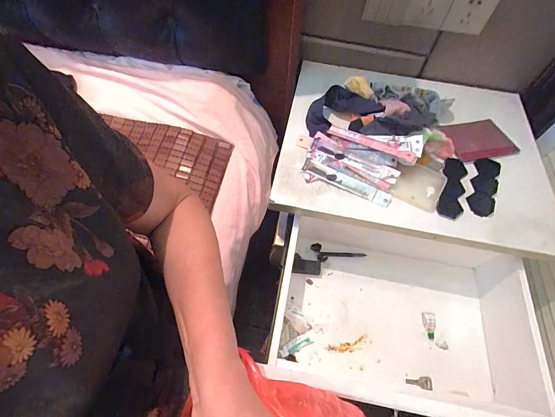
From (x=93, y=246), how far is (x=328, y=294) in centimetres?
52.0

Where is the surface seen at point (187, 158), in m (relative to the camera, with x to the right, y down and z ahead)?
(-0.197, -0.110, 0.660)

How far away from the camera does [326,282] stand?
674 mm

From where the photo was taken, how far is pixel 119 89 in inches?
28.32

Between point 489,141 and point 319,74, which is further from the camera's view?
point 319,74

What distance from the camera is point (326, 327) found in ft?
2.064

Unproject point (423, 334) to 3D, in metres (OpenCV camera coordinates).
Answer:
(0.308, 0.264, 0.630)

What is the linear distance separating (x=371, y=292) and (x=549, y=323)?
361 millimetres

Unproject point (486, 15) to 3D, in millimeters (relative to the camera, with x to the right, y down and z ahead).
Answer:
(477, -438, 681)

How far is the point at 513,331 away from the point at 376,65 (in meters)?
0.723

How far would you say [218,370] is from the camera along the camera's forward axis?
0.238m

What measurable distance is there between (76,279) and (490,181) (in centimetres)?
70.8

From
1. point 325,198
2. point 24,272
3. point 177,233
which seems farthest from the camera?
point 325,198

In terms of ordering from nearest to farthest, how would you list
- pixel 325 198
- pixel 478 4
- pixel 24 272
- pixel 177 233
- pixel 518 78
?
pixel 24 272 → pixel 177 233 → pixel 325 198 → pixel 478 4 → pixel 518 78

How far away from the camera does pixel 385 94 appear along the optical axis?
66.2 centimetres

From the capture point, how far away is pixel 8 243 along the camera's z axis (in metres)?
0.178

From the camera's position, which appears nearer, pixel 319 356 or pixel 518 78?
pixel 319 356

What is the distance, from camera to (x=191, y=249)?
325 millimetres

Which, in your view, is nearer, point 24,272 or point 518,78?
point 24,272

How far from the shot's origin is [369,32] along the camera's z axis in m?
0.706

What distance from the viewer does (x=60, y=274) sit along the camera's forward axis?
0.203 meters

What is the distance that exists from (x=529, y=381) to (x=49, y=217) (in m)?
0.901

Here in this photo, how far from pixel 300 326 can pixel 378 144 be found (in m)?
0.392
